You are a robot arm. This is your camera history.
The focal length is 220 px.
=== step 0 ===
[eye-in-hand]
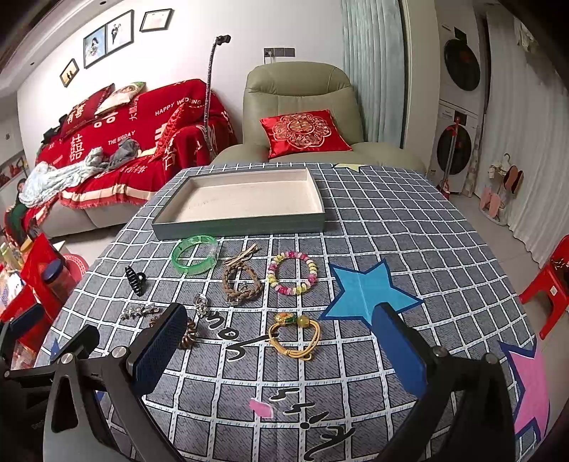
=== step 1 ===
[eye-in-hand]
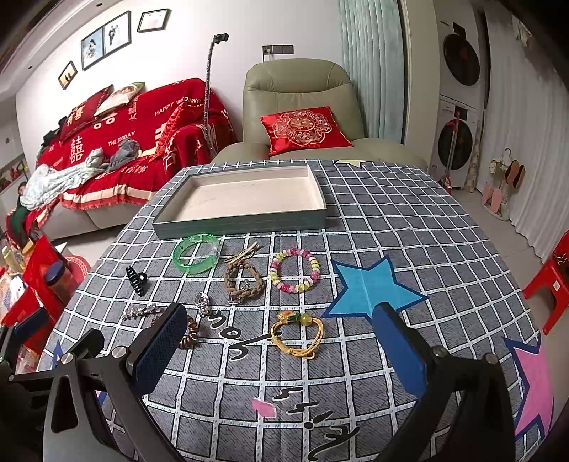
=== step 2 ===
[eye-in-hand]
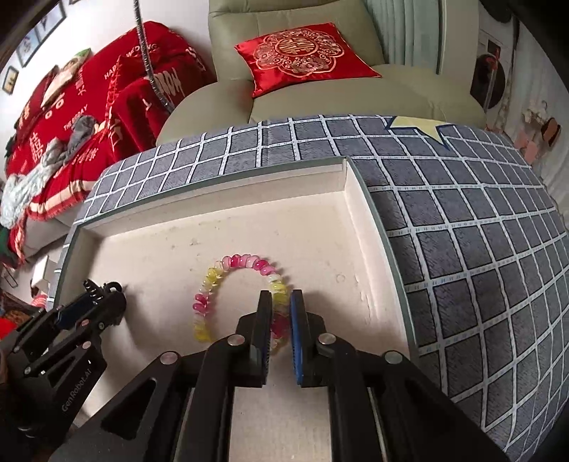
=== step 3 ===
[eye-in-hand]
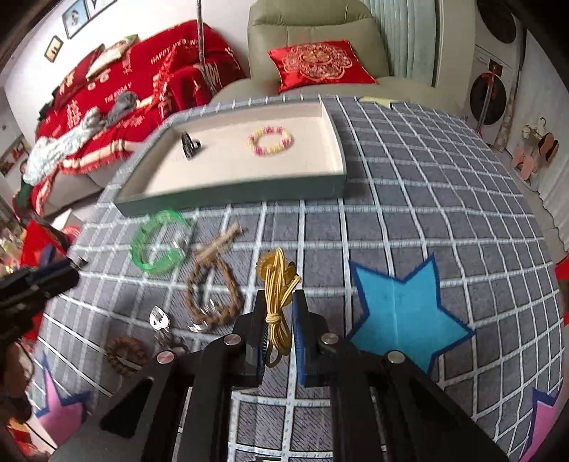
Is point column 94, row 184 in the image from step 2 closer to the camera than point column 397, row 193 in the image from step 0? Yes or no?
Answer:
Yes.
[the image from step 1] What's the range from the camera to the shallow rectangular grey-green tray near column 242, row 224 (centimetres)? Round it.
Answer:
33 centimeters.
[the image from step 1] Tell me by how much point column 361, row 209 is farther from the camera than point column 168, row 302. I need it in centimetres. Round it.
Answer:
14 centimeters.
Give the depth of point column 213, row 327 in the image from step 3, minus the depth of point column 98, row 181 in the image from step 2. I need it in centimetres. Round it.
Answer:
-11 centimeters.
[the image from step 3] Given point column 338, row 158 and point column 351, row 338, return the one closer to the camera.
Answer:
Point column 351, row 338.
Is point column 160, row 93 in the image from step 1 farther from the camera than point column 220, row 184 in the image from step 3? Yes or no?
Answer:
Yes.
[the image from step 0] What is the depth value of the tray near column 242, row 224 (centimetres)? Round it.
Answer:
33 centimeters.
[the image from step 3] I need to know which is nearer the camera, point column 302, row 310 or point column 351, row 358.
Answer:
Point column 351, row 358.
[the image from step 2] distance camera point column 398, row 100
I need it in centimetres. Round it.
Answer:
41 centimeters.
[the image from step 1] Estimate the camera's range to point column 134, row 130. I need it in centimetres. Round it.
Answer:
133 centimeters.
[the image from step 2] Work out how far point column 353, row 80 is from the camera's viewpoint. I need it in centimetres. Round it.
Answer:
49 centimeters.
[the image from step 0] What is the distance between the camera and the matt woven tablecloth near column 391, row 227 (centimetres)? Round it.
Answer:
35 centimeters.
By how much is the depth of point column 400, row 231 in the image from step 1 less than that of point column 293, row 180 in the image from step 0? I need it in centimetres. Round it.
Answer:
18 centimeters.
